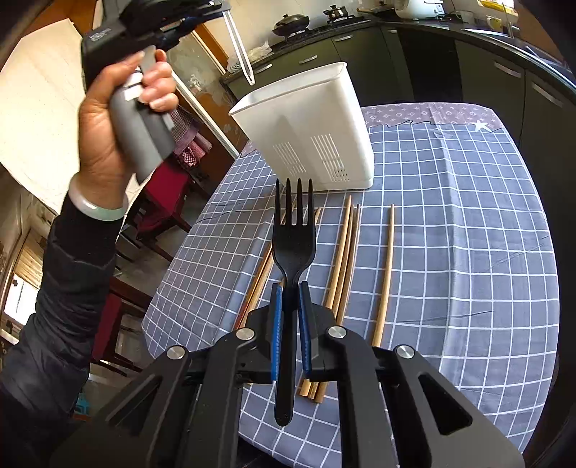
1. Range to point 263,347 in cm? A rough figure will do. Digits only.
8
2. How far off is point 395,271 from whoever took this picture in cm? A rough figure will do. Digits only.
21
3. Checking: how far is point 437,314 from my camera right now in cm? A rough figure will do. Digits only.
16
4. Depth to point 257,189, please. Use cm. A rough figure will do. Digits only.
40
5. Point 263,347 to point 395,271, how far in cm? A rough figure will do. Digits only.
18
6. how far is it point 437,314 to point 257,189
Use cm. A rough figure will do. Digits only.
34
